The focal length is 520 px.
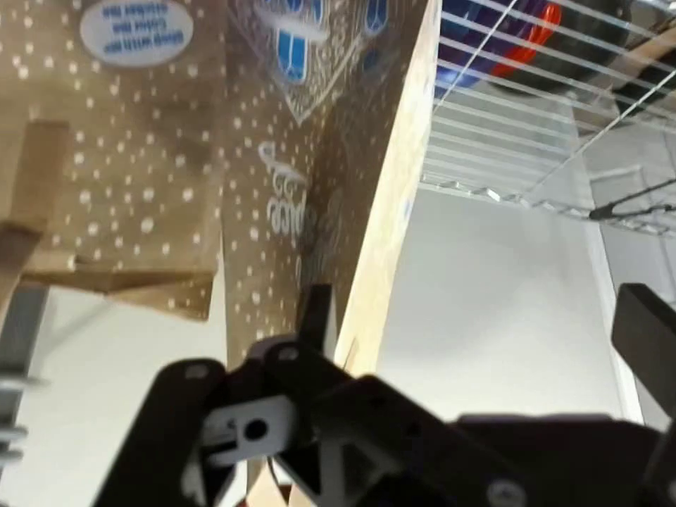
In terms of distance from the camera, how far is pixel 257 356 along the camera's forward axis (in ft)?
0.406

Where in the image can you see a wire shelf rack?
(505, 133)

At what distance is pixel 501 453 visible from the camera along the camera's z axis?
0.086 m

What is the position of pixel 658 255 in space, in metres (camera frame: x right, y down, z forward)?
(1.137, 0.009, 1.751)

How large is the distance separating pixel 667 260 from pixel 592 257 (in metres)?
0.810

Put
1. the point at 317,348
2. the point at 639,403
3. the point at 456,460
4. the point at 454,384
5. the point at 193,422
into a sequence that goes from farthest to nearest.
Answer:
the point at 639,403, the point at 454,384, the point at 317,348, the point at 193,422, the point at 456,460

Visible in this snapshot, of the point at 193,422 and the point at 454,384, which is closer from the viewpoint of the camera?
the point at 193,422

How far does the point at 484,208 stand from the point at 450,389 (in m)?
0.412

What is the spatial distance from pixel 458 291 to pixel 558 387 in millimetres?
291

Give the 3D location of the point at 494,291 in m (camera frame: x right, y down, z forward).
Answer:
(0.317, 0.076, 1.023)

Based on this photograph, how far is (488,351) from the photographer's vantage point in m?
0.959

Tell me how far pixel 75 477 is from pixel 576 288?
39.77 inches

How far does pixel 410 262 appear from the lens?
37.40 inches

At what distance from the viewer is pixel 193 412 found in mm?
98

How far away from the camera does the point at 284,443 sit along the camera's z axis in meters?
0.119

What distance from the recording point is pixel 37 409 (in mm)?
614

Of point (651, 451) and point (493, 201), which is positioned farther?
point (493, 201)

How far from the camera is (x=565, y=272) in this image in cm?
114.3
